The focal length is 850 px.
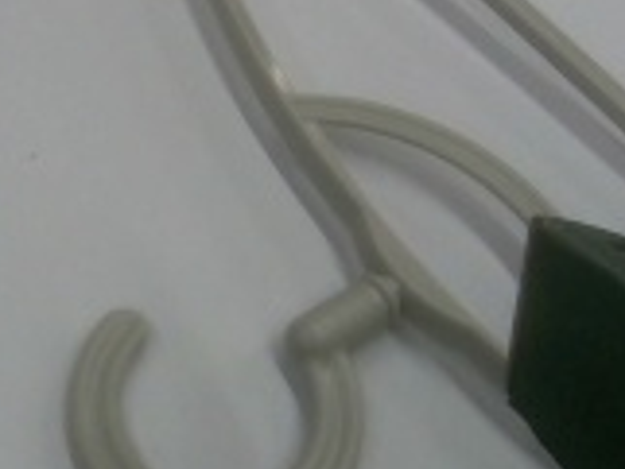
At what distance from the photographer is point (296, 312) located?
0.701ft

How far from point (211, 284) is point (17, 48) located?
0.094m

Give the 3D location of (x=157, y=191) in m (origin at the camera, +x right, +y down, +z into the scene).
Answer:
(-0.042, -0.011, 0.222)

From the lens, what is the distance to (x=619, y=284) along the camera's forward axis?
0.091 m

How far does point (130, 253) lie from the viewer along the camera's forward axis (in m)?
0.210

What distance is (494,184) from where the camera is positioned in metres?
0.249

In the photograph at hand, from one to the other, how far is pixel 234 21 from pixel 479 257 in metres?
0.102

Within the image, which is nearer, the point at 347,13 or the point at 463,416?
the point at 463,416

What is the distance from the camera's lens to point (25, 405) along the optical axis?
0.182 metres

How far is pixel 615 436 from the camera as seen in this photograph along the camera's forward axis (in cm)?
9.2

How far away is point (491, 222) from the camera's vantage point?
0.803ft

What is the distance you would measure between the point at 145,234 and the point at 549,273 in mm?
132

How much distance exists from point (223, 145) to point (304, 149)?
0.074 ft

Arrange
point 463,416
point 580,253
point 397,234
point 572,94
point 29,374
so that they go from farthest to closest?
1. point 572,94
2. point 397,234
3. point 463,416
4. point 29,374
5. point 580,253

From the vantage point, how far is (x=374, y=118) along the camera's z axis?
0.830 ft

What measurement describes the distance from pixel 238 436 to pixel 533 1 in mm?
191

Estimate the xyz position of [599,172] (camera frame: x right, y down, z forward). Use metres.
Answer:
(0.082, -0.019, 0.266)

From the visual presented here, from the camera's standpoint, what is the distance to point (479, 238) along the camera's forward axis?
0.790 ft

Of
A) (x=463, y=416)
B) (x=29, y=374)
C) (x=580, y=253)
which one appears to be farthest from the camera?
(x=463, y=416)

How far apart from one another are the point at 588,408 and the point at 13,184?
0.526 feet

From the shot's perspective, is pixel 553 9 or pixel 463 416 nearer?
pixel 463 416

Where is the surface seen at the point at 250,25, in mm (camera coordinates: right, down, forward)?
(-20, -65, 260)

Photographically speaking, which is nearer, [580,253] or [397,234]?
[580,253]
